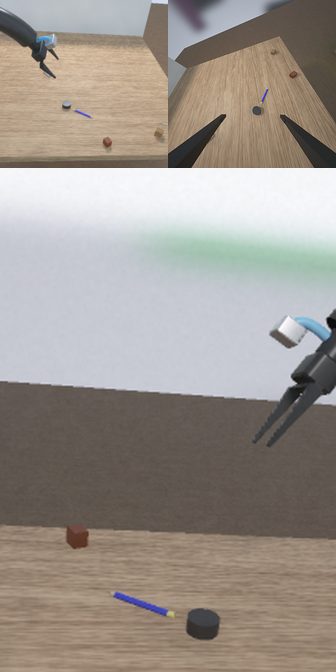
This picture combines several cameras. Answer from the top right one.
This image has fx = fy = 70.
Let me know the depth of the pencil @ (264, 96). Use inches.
Roughly 14.5 in.
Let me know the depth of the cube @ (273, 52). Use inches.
Roughly 19.3 in.
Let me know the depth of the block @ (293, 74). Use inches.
Roughly 14.3 in.
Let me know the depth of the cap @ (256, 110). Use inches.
Roughly 13.0 in.
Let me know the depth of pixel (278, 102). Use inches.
Roughly 13.3 in.
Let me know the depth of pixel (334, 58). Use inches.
Roughly 48.5 in.
